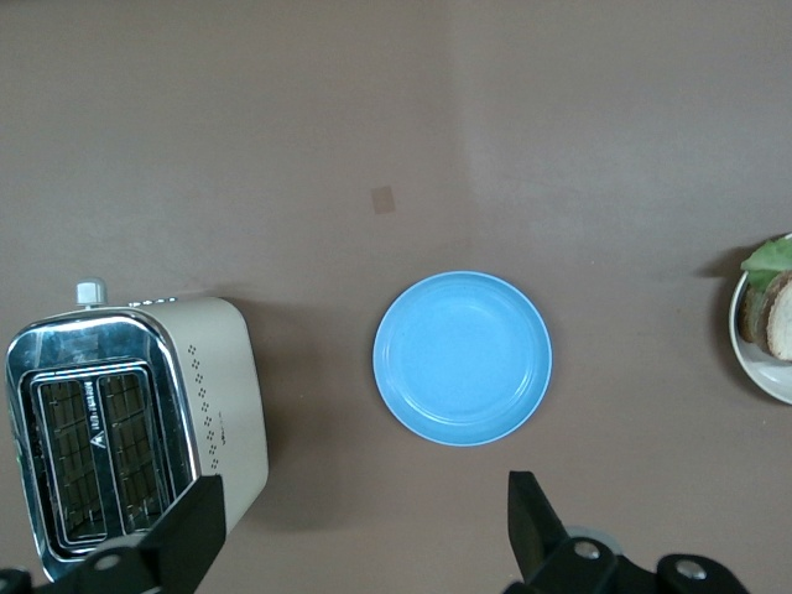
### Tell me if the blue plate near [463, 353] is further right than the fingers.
Yes.

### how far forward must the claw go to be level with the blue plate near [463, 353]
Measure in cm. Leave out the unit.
38.6

